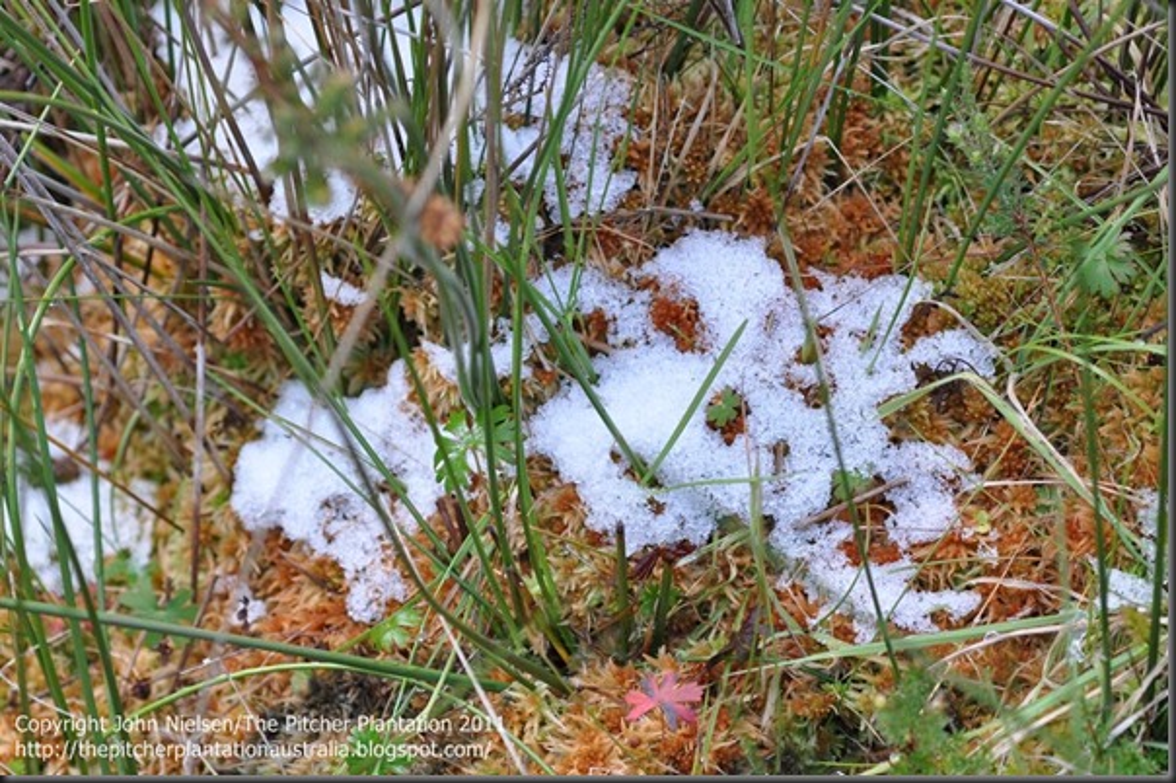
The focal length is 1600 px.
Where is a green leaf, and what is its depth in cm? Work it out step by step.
Position in the image: (152, 606)
Edges: (123, 591), (195, 618)
Span in the image = √((195 - 123)² + (618 - 591)²) = 77 px
Physical span ≈ 3.2 cm
Distance from the camera = focal length × physical span / span in the image = 1600 × 3.2 / 77 = 66.5 cm
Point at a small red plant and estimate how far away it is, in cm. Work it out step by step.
Position in the image: (664, 698)
Edges: (625, 698), (701, 698)
Span in the image = 701 - 625 = 76 px
Physical span ≈ 2.6 cm
Distance from the camera = focal length × physical span / span in the image = 1600 × 2.6 / 76 = 54.7 cm
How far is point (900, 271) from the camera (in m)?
0.628
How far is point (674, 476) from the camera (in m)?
0.599
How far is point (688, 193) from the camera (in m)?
0.647
